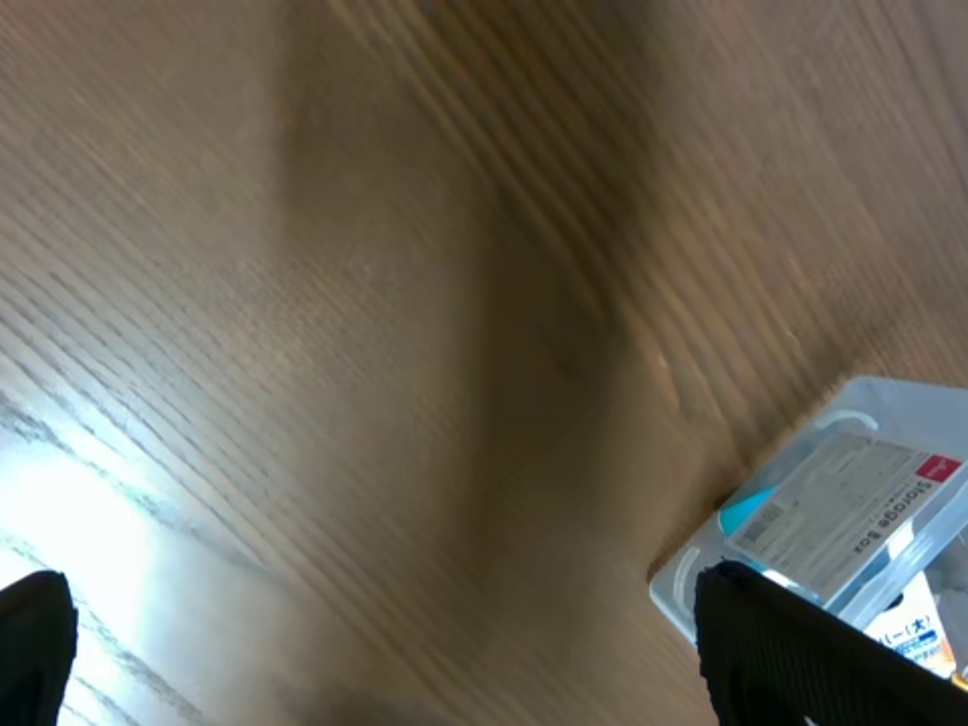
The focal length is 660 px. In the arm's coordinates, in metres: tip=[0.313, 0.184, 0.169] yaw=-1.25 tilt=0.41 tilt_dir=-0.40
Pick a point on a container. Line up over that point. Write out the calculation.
Container: pixel (966, 412)
Going straight down, the gripper lands at: (283, 381)
Offset right in the picture ~ 0.276 m
Offset up in the picture ~ -0.012 m
Picture right, in the arm's axes = (cos(yaw), sin(yaw)) = (cos(-1.25), sin(-1.25)) = (0.315, -0.949)
Picture up, in the arm's axes = (-sin(yaw), cos(yaw)) = (0.949, 0.315)
Move = offset right * picture right + offset up * picture up = 0.276 * (0.315, -0.949) + (-0.012) * (0.949, 0.315) = (0.076, -0.266) m
Goal = tip + move = (0.313, 0.184) + (0.076, -0.266) = (0.389, -0.082) m
Distance to move = sqrt(0.076**2 + (-0.266)**2) = 0.277 m
Lined up to begin with (within 0.02 m)? 0.277 >= 0.02, so no
